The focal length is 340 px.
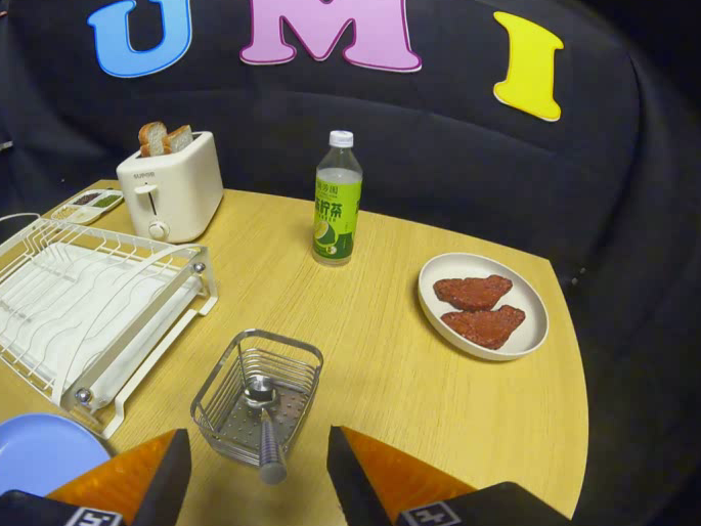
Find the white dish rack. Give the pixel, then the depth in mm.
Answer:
(75, 308), 325 mm

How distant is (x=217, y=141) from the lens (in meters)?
0.64

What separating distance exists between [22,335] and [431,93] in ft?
2.60

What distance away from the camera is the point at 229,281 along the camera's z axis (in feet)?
1.41

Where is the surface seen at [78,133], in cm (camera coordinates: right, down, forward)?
(-68.2, -44.2, 61.8)

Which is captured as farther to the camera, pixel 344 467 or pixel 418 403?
pixel 418 403

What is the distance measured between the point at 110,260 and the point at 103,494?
46.6cm

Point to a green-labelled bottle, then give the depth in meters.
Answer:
(337, 201), 0.413 meters

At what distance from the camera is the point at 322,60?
0.51 metres

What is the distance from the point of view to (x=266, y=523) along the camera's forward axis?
0.18 meters

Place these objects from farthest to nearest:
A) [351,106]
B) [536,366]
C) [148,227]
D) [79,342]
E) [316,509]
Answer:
[351,106] → [148,227] → [536,366] → [79,342] → [316,509]

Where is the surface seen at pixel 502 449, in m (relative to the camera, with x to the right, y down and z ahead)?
(0.176, 0.207, 0.272)

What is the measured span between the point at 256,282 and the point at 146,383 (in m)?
0.21

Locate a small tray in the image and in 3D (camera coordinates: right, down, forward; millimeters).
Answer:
[88,204], at (-547, -170, 554)

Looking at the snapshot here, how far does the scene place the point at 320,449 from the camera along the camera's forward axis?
25.2 centimetres

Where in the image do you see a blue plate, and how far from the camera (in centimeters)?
(34, 456), 15.3 centimeters

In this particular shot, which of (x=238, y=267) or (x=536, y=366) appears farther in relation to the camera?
(x=238, y=267)

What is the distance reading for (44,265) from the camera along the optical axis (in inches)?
15.06

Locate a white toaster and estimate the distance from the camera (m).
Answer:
(170,187), 0.414 m

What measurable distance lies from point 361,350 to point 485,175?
0.50 metres

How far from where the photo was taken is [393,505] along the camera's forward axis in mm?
76

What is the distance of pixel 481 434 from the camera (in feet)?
0.94

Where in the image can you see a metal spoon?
[266,426]
